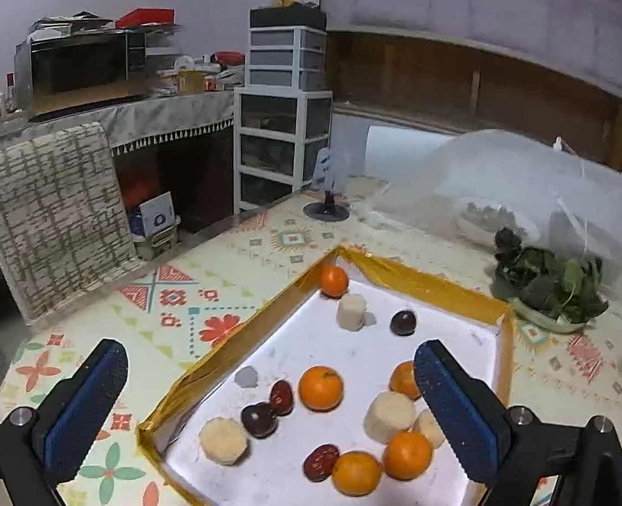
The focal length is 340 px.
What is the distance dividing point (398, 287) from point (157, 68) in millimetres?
1555

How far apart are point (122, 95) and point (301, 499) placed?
54.14 inches

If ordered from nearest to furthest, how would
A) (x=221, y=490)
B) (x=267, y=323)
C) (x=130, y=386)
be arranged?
1. (x=221, y=490)
2. (x=130, y=386)
3. (x=267, y=323)

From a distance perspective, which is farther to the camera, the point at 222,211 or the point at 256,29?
the point at 222,211

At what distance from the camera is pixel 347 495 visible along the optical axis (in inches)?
7.61

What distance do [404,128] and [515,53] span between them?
25.94 inches

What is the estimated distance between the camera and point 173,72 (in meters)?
1.301

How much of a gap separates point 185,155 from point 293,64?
805 mm

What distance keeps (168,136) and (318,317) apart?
1.228m

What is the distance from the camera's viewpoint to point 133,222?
1349 mm

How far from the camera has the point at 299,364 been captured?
299mm

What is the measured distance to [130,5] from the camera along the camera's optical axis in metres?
1.256

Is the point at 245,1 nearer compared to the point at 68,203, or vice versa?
the point at 68,203

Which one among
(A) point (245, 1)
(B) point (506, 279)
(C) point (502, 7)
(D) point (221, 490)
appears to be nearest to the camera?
(D) point (221, 490)

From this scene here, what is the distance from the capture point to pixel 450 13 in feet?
3.617

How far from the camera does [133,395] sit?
244mm

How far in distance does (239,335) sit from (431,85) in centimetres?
158.2

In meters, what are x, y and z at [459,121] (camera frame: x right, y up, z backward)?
(0.721, 0.611, -1.422)

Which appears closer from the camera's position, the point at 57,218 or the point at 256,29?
the point at 57,218

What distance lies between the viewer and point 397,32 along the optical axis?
1259 mm

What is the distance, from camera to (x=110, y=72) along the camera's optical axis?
97.7 cm

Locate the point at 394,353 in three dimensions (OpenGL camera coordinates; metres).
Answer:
(0.084, -0.099, -0.321)

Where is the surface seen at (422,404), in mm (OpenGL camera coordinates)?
(101, -133, -268)
